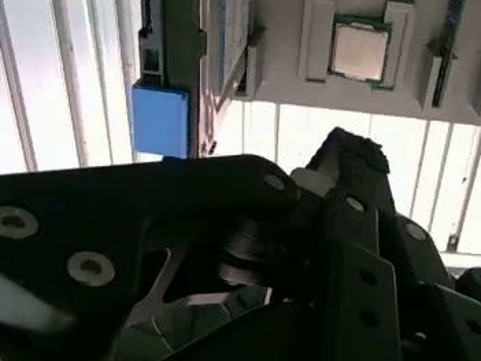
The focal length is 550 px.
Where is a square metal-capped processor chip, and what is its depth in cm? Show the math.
Pixel: (359, 41)
Opposite edges: (356, 79), (363, 22)
Apparent span = sqrt((363 - 356)^2 + (79 - 22)^2) = 57 px
Physical span ≈ 3.5 cm
Depth = focal length * physical span / apparent span = 550 * 3.5 / 57 = 33.8 cm
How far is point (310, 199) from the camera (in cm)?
12.7
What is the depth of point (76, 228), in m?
0.079
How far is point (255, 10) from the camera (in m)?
0.327
